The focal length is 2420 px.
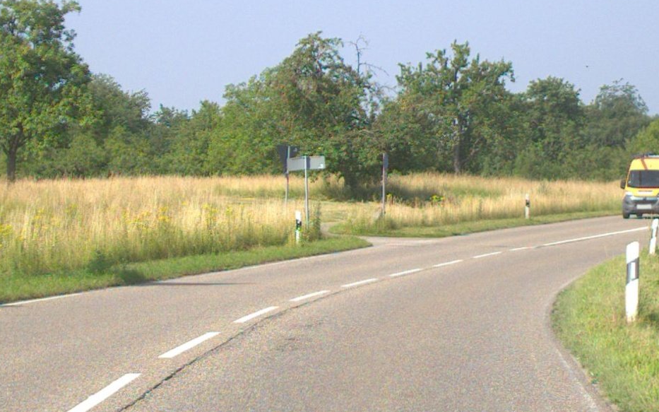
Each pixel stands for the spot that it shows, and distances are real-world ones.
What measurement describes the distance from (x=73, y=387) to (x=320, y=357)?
3917 millimetres

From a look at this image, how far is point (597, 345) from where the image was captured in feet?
75.6

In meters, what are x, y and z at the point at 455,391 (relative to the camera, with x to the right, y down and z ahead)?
(0.96, 1.40, 18.46)

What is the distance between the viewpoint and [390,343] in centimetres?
2400

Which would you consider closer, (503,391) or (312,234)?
(503,391)

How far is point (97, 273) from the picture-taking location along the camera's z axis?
128ft

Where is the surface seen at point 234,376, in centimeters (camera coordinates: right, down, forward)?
(-76, 137, 1950)

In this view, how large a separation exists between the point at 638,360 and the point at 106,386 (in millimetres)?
4223

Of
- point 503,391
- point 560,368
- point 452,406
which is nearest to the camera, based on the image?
point 452,406

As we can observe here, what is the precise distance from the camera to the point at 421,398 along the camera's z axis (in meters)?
17.7

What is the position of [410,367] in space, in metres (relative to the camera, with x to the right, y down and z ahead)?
(0.68, 1.36, 20.54)

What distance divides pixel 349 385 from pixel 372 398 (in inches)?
38.4

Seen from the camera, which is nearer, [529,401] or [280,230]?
[529,401]

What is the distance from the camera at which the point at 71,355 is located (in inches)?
862

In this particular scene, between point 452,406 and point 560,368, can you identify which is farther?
point 560,368

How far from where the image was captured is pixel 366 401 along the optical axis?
17.4 meters

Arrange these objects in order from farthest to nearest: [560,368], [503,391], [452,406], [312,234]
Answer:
[312,234] > [560,368] > [503,391] > [452,406]

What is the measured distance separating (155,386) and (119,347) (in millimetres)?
4564

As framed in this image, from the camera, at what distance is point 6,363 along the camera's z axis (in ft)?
68.0

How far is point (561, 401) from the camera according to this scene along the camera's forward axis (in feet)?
57.6

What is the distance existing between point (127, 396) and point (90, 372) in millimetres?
2376

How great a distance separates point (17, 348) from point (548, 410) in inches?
292

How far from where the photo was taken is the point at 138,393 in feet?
58.5
